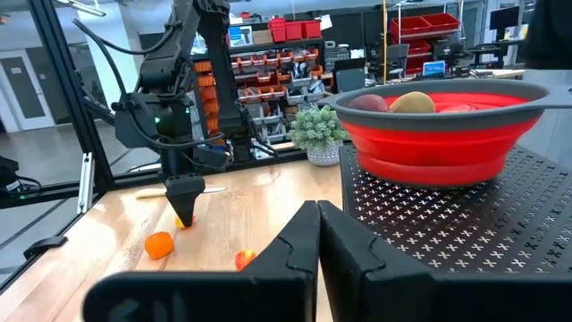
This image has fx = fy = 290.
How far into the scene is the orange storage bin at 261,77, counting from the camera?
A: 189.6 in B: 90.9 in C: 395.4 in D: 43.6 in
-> B
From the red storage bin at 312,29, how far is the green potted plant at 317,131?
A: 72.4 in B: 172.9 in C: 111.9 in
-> A
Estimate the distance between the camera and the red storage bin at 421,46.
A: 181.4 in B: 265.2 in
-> A
